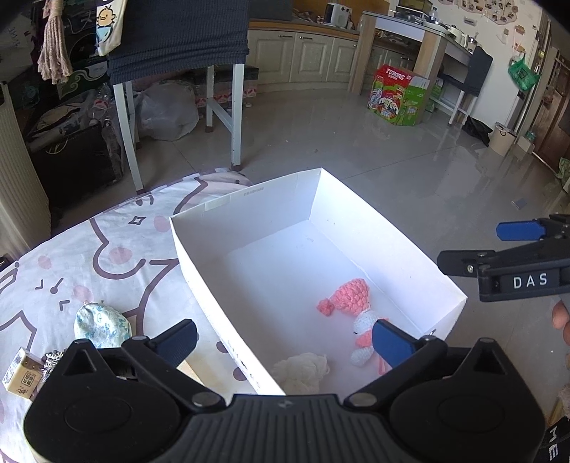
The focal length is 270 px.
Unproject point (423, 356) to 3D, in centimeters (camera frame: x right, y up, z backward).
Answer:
(4.8, -3.3, -7.8)

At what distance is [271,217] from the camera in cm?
43.8

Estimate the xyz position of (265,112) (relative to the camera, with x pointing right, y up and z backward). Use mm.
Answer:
(-98, 784, -1253)

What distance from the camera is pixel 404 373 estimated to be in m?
0.07

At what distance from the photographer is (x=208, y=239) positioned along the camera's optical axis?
0.38m

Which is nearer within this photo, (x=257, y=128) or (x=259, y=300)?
(x=259, y=300)

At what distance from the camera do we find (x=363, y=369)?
333 millimetres

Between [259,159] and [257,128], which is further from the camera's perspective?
[257,128]

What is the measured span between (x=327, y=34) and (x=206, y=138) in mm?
1258

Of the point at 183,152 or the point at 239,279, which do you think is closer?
the point at 239,279

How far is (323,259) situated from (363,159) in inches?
31.01

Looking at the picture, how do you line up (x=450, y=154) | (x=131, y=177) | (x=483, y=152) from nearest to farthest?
1. (x=131, y=177)
2. (x=450, y=154)
3. (x=483, y=152)

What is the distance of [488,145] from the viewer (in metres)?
1.75

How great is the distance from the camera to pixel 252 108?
127.0 centimetres

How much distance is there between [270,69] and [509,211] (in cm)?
165.5

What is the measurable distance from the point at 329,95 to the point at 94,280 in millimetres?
1822

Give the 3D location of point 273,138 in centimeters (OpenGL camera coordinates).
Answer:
(-4.7, 51.9, -105.7)

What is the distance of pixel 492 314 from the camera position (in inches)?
24.29

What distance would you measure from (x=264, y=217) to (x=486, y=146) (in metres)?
2.44

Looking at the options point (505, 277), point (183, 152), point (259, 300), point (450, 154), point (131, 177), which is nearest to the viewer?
point (505, 277)

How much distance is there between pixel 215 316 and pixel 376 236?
26.1 cm

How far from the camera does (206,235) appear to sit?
370 mm

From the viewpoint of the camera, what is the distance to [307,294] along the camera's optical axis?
0.40 metres
